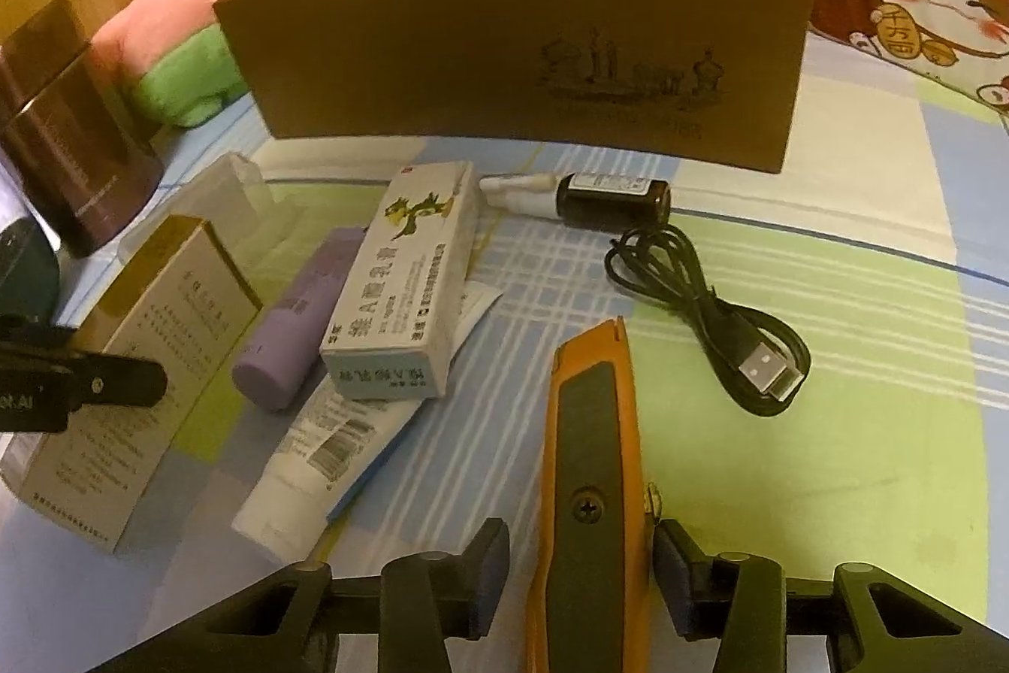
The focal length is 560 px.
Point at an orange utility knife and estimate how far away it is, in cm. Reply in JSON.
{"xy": [588, 598], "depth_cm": 12.4}
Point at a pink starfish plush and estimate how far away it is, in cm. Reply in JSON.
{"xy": [162, 45], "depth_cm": 28.6}
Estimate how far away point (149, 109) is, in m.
0.32
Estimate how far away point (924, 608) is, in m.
0.07
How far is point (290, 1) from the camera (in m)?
0.22
